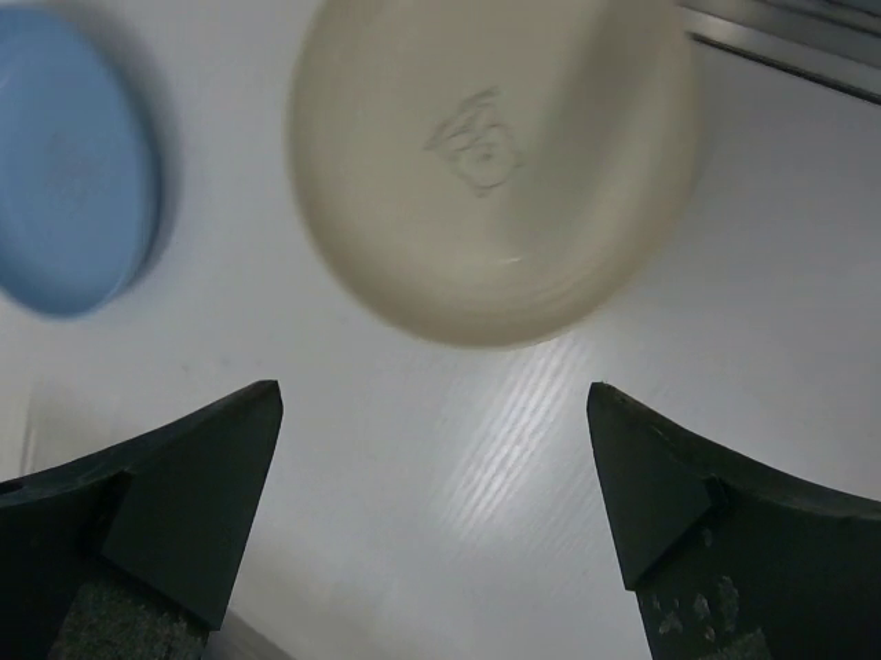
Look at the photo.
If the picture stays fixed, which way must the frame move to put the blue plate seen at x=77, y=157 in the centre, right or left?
left
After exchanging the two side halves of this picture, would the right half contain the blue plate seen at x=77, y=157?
yes
